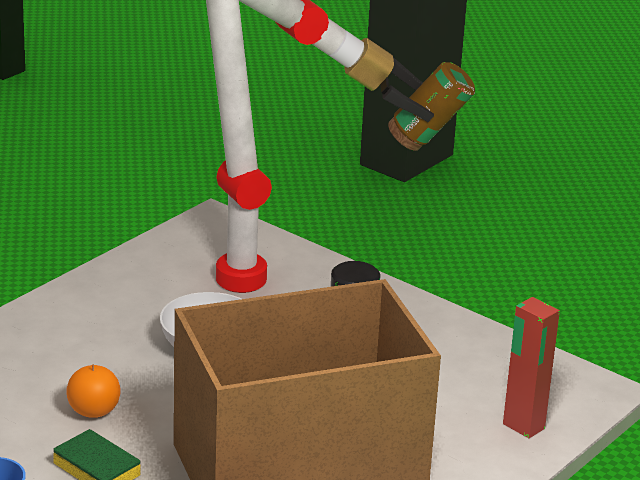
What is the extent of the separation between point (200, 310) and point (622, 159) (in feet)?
10.511

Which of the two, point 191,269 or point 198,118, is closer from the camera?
point 191,269

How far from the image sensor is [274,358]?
8.345ft

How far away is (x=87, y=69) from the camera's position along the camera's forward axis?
5862 millimetres

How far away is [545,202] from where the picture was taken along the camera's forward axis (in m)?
5.214

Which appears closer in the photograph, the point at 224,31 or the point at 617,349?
the point at 224,31

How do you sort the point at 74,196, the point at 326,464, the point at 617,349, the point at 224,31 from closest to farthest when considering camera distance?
1. the point at 326,464
2. the point at 224,31
3. the point at 617,349
4. the point at 74,196

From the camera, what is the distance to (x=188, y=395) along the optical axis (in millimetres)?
2445

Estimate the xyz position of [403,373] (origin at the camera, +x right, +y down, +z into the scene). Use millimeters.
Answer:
(107, 171, 2381)

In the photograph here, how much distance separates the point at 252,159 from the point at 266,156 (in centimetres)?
255.6

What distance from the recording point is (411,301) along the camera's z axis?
2.928 meters

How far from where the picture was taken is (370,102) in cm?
524.7

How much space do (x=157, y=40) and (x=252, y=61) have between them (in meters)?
0.345

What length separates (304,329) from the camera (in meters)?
2.537

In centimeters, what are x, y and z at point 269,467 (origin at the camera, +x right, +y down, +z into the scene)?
(-6.5, 29.2, 238.2)

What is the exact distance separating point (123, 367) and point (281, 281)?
1.147ft

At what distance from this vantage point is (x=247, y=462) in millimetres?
2366
